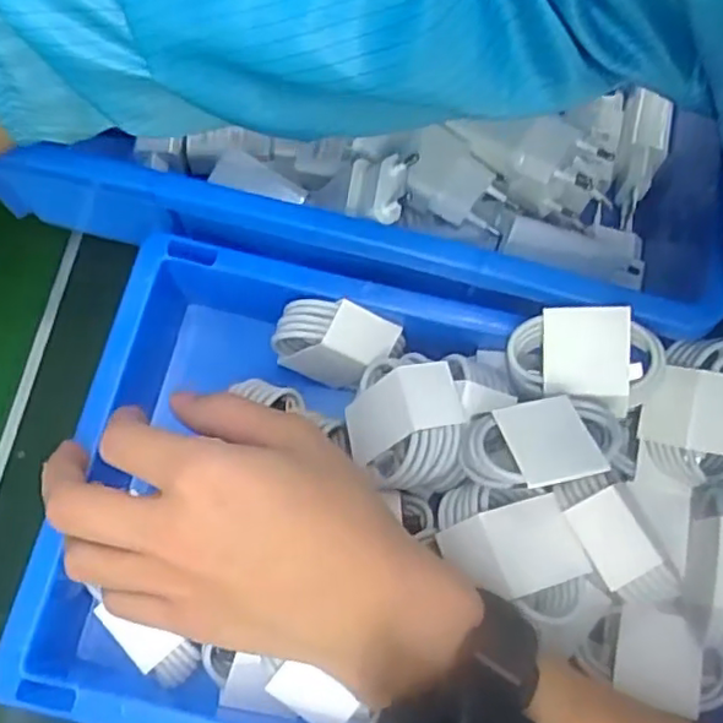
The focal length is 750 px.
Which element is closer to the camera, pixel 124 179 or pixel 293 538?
pixel 293 538

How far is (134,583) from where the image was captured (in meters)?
0.269

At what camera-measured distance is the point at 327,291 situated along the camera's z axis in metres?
0.352

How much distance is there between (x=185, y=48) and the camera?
0.248 m

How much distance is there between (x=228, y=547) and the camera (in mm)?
251

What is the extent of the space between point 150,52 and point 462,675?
0.230 m

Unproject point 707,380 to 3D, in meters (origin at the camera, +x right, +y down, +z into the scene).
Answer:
(0.149, 0.008, 0.321)

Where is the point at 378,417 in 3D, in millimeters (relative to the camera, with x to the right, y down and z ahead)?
(7, 25, 334)

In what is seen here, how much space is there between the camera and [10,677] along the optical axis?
11.59 inches

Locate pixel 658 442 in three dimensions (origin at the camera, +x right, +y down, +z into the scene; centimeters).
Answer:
(13.1, 3.6, 32.9)

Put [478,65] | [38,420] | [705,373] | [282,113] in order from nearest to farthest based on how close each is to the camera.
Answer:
1. [478,65]
2. [282,113]
3. [705,373]
4. [38,420]

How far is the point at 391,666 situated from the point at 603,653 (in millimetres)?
127

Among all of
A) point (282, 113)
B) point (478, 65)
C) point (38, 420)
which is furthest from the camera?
point (38, 420)

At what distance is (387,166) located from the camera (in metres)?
0.332

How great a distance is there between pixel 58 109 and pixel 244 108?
0.074 meters

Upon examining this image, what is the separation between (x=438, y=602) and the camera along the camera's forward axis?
0.247 metres

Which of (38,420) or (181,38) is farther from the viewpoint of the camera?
(38,420)

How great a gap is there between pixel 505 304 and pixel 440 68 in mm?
132

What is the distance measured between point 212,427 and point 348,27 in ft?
0.507

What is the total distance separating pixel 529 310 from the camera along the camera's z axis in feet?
1.122

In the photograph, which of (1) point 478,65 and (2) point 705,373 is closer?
(1) point 478,65

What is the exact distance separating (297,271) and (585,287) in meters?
0.130

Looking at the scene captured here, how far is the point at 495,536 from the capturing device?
303 millimetres
